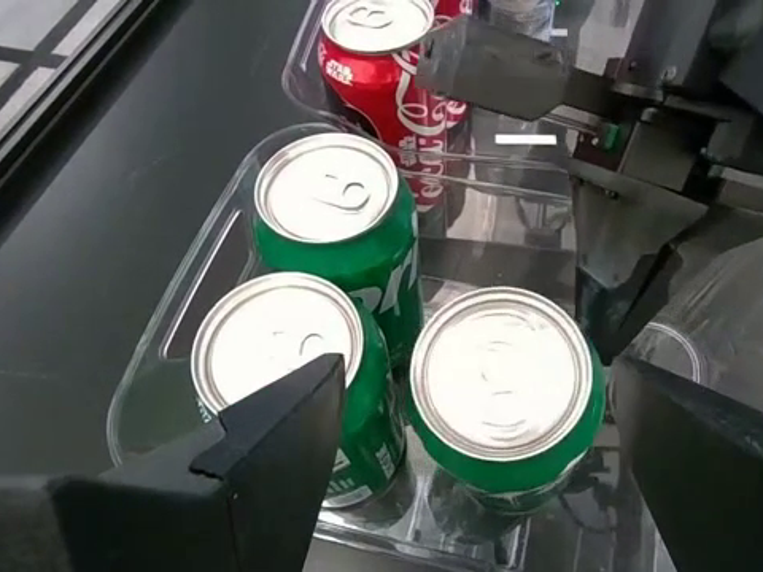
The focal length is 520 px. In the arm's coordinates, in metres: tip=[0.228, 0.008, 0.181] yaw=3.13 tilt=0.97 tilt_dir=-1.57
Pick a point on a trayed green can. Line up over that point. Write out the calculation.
Trayed green can: at (507, 375)
Going straight down, the gripper lands at: (472, 450)
Gap right in the image ≈ 0.011 m
Gap up in the image ≈ 0.021 m
Image right, in the arm's axes = (cos(yaw), sin(yaw)) = (cos(3.13), sin(3.13)) = (-1.000, 0.012)
Image up, in the arm's axes = (-sin(yaw), cos(yaw)) = (-0.012, -1.000)
Move = gap right * image right + gap up * image up = 0.011 * (-1.000, 0.012) + 0.021 * (-0.012, -1.000) = (-0.011, -0.021) m
Target = tip + move = (0.228, 0.008) + (-0.011, -0.021) = (0.217, -0.013) m
Length of the move = sqrt((-0.011)^2 + (-0.021)^2) = 0.024 m
Lined up before the move (within 0.02 m)? 0.024 >= 0.02, so no
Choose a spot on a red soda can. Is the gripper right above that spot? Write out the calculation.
Red soda can: at (372, 29)
Going straight down, the gripper lands at: (472, 450)
Gap right in the image ≈ -0.040 m
Gap up in the image ≈ 0.194 m
Image right, in the arm's axes = (cos(yaw), sin(yaw)) = (cos(3.13), sin(3.13)) = (-1.000, 0.012)
Image up, in the arm's axes = (-sin(yaw), cos(yaw)) = (-0.012, -1.000)
Move = gap right * image right + gap up * image up = -0.040 * (-1.000, 0.012) + 0.194 * (-0.012, -1.000) = (0.038, -0.194) m
Target = tip + move = (0.228, 0.008) + (0.038, -0.194) = (0.266, -0.186) m
Length of the move = sqrt(0.038^2 + (-0.194)^2) = 0.198 m
Lined up (within 0.02 m)? 0.198 >= 0.02, so no
